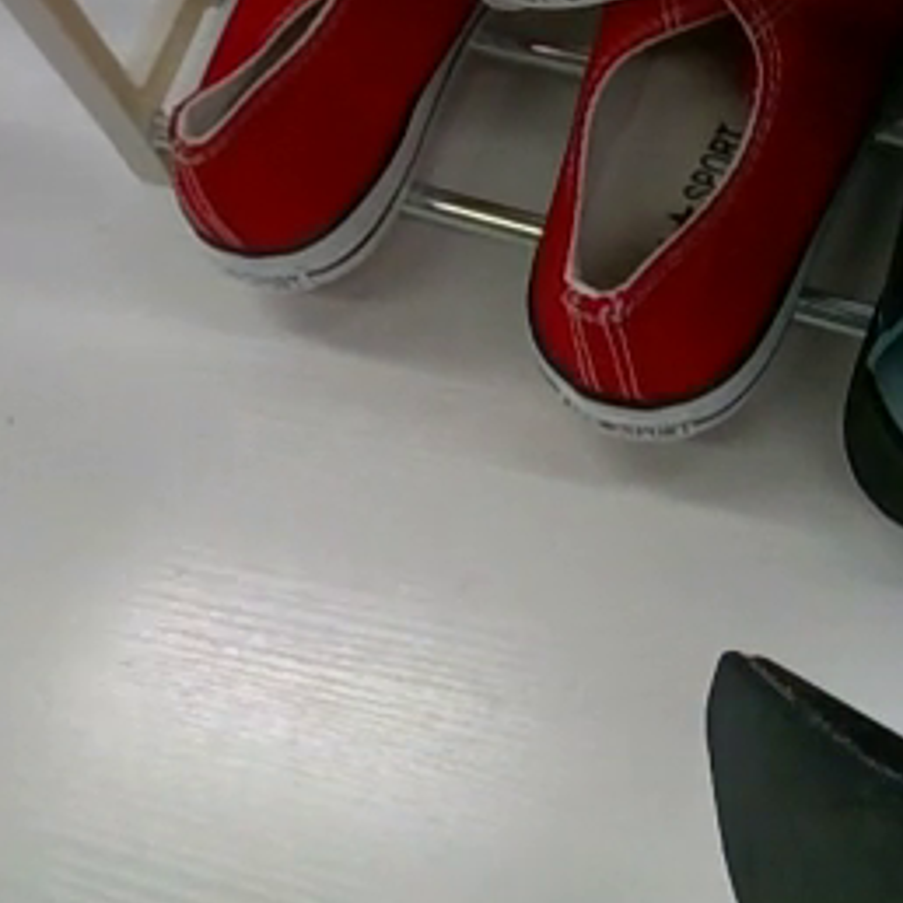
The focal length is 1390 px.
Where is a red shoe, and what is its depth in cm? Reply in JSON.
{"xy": [299, 127], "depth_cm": 35.4}
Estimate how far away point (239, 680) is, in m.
0.405
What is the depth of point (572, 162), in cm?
32.6
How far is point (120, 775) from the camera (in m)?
0.406
